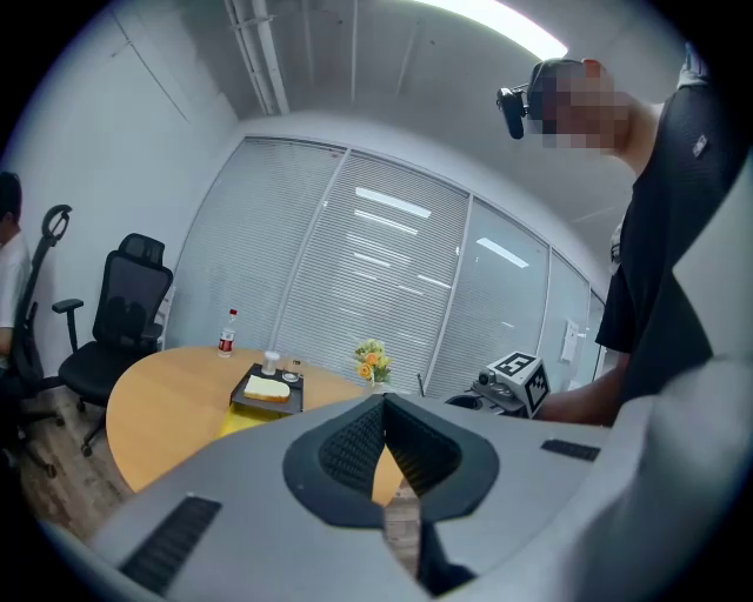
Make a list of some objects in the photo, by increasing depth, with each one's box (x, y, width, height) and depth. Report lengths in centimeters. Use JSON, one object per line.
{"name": "bread slice", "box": [244, 375, 47, 28], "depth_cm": 44.5}
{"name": "yellow flower bouquet", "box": [354, 339, 38, 44], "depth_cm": 46.9}
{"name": "dark gray tray", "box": [231, 363, 73, 51], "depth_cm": 47.1}
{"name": "plastic bottle", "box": [218, 309, 18, 48], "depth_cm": 65.4}

